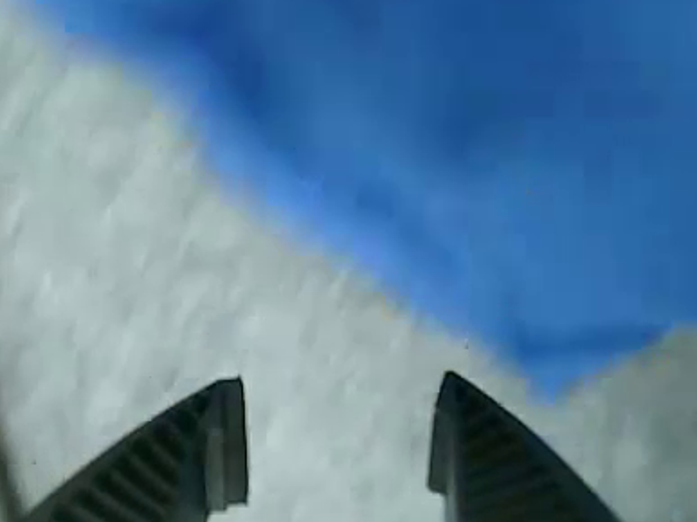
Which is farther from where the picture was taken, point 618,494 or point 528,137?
point 618,494

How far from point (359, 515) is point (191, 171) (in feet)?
0.323

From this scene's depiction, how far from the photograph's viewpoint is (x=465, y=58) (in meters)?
0.182

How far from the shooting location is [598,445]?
20.7 cm

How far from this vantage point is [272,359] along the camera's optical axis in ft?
0.660

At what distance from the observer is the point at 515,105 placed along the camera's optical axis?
184 mm

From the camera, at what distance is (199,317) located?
0.650 ft

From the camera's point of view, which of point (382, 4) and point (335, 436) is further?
point (335, 436)

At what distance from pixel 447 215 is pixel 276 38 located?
56mm

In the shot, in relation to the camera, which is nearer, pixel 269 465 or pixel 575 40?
pixel 575 40

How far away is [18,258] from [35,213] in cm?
1.2

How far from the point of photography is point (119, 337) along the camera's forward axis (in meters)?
0.199

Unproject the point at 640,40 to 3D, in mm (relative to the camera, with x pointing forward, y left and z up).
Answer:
(181, -63, 48)

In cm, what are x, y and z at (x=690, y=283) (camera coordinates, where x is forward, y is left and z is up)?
(19.6, -7.9, -0.5)

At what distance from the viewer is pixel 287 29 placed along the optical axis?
18.0 cm

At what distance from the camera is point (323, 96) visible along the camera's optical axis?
0.603 feet

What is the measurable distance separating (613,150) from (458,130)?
3.5 centimetres
